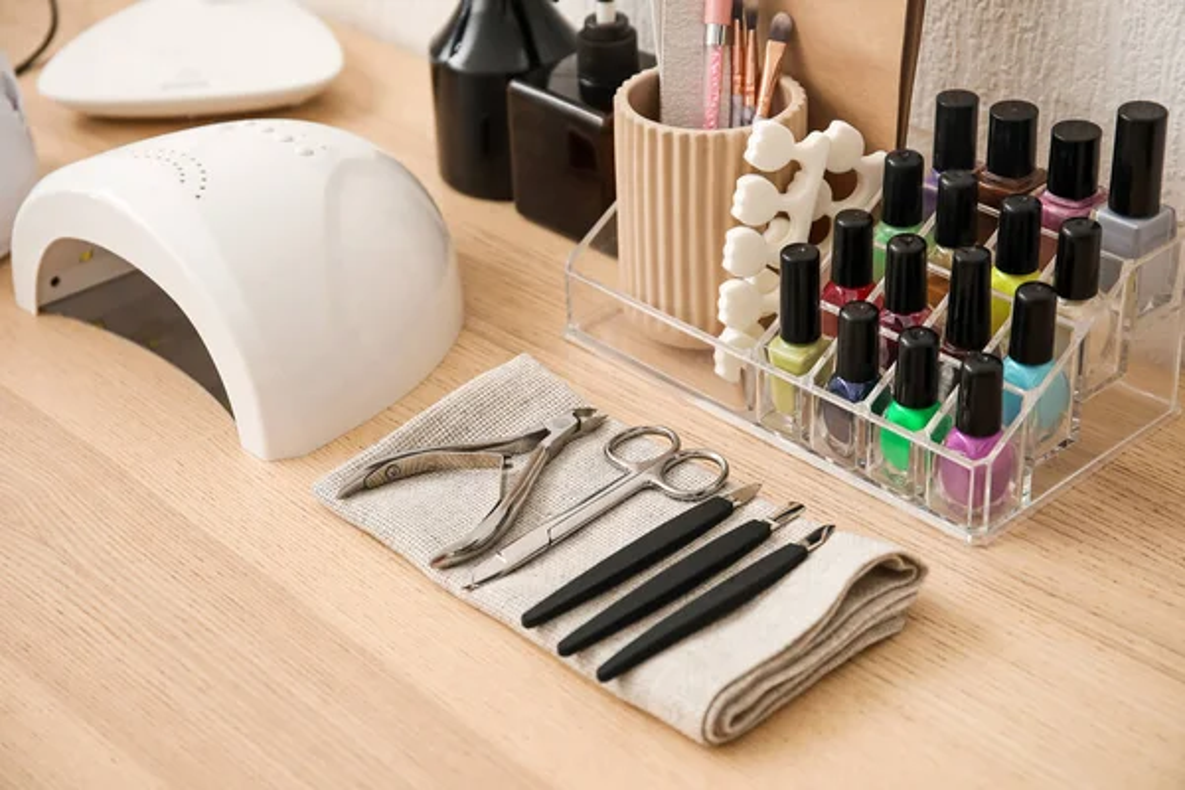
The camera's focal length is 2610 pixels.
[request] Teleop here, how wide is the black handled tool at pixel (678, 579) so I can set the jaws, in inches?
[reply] 0.5 inches
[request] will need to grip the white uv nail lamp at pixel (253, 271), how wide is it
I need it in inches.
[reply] 8.0 inches
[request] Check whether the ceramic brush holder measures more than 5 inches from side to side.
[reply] Nope
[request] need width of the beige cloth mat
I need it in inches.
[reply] 4.3 inches
